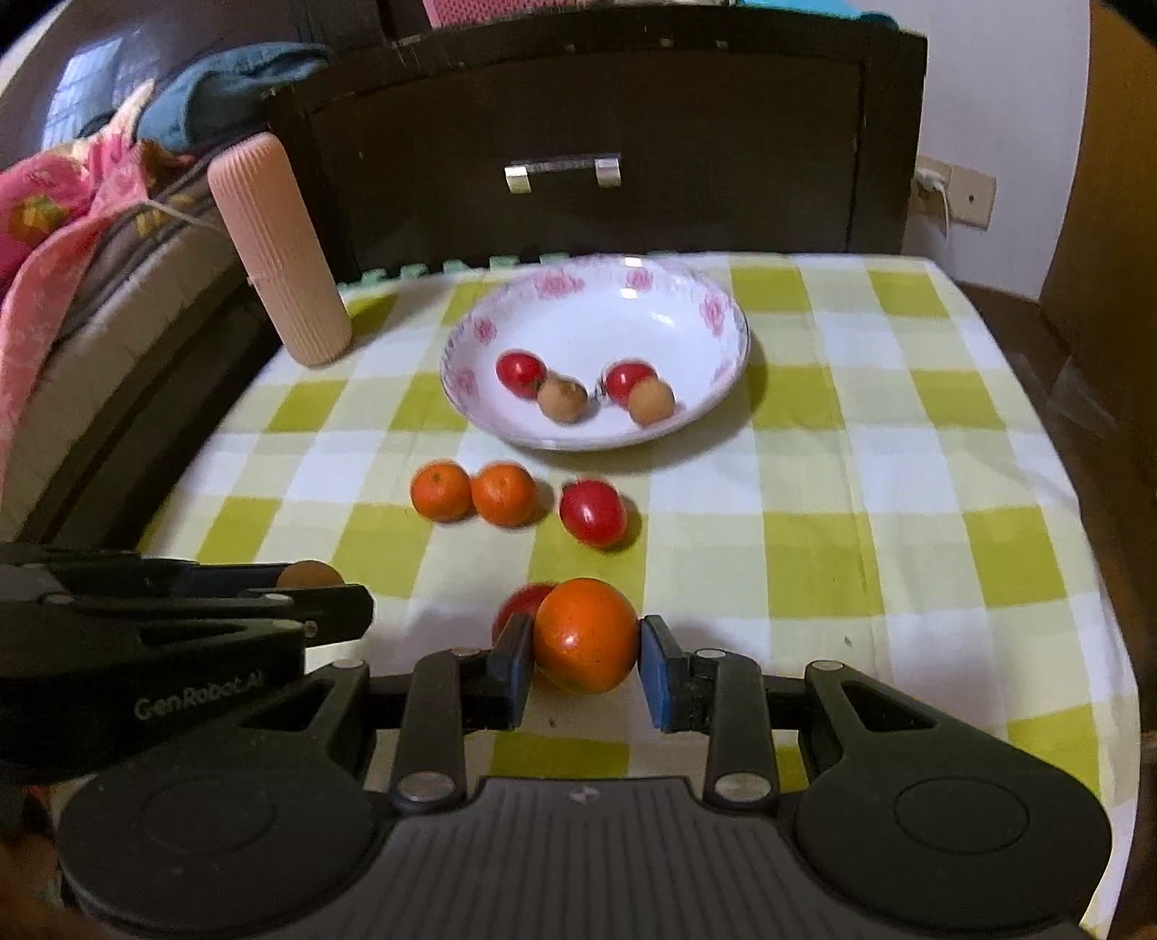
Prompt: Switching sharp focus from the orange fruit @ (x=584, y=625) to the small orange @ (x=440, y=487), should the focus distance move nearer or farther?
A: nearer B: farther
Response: B

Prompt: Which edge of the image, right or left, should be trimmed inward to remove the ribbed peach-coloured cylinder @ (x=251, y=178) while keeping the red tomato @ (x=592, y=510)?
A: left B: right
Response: A

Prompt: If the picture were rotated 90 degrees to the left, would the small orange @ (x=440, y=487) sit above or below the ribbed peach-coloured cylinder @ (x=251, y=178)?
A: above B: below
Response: A

